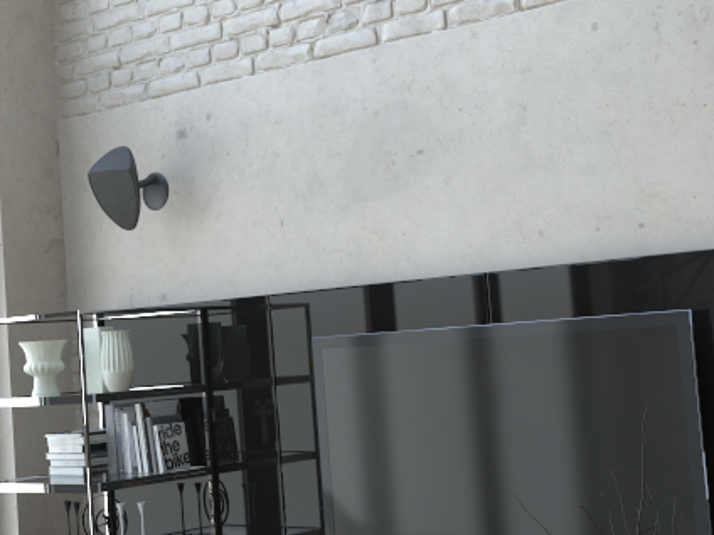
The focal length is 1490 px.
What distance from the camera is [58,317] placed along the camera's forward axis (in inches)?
192

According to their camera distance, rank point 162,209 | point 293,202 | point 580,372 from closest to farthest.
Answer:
point 580,372 < point 293,202 < point 162,209

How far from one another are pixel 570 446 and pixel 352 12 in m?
1.64

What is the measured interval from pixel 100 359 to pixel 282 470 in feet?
2.43

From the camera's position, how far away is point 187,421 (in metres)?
5.32

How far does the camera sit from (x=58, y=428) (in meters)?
5.76

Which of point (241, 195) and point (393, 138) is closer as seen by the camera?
point (393, 138)

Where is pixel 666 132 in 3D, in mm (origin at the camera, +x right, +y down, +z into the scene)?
(867, -384, 4275)

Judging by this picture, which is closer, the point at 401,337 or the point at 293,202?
the point at 401,337

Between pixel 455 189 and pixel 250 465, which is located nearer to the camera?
pixel 455 189

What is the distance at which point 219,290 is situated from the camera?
5339mm

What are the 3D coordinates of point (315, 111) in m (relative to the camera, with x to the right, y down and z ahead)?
(-0.14, -0.53, 5.06)

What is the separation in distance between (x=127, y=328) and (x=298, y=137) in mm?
1023

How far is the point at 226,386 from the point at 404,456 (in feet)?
2.74

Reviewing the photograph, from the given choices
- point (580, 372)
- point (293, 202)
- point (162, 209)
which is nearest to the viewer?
point (580, 372)

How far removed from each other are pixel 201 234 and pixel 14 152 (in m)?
0.89

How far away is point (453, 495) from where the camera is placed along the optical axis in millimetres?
4538

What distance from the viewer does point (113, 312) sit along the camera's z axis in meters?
4.92

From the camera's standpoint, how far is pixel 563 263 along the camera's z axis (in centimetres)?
448

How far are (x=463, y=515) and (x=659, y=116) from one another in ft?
4.28

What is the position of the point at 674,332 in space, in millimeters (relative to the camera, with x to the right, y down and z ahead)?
(849, 173, 4097)

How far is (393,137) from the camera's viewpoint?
16.0 ft

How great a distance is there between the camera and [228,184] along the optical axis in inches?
209
